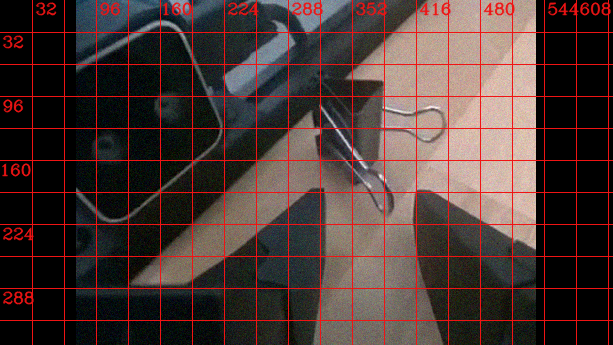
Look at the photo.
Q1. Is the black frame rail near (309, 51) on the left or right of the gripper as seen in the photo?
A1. left

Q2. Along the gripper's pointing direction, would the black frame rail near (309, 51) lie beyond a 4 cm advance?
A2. yes

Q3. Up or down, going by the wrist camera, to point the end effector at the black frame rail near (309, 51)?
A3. up

